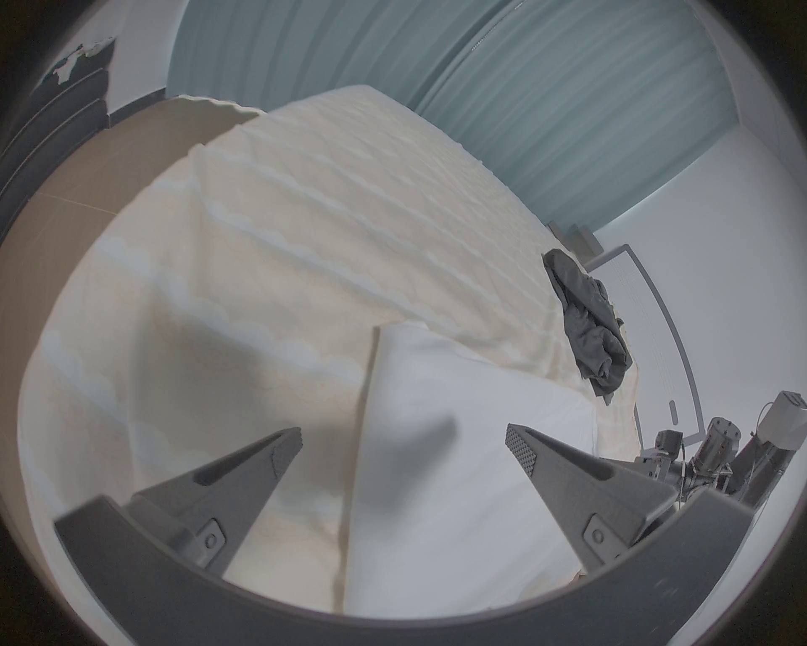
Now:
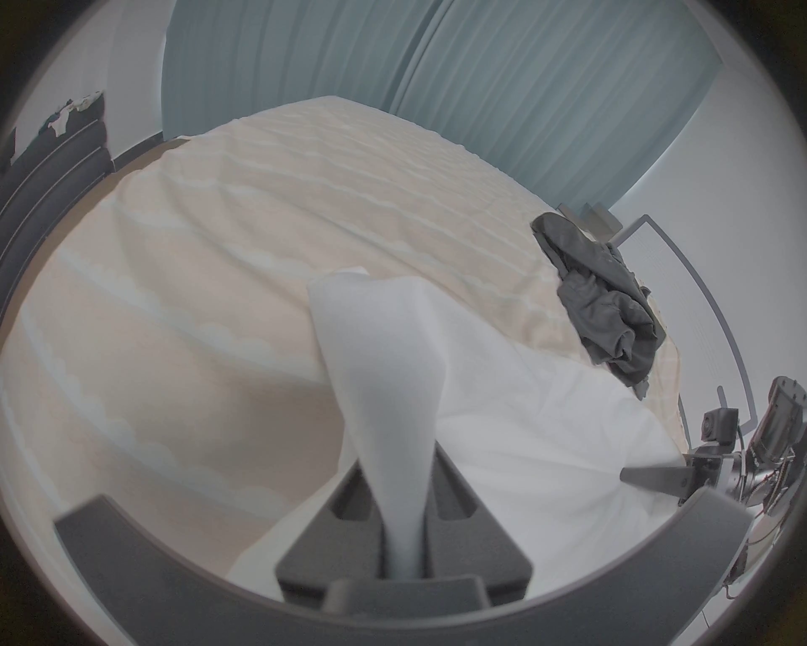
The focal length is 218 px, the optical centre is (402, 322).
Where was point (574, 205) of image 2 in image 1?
[563, 225]
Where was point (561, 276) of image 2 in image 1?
[564, 308]
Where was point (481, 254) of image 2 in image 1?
[527, 298]
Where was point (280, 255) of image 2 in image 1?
[444, 309]
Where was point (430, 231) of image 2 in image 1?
[502, 280]
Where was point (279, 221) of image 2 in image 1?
[427, 270]
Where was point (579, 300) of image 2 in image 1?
[576, 331]
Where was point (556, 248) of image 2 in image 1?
[561, 284]
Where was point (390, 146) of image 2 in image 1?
[446, 170]
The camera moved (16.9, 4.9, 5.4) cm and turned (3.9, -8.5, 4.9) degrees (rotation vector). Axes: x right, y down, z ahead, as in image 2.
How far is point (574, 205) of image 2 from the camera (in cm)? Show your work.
Same point in image 1: (563, 225)
Lens distortion: too large to triangulate
Estimated depth ~ 131.3 cm
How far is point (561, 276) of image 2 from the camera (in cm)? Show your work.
Same point in image 1: (564, 308)
Lens distortion: too large to triangulate
Estimated depth ~ 37.3 cm
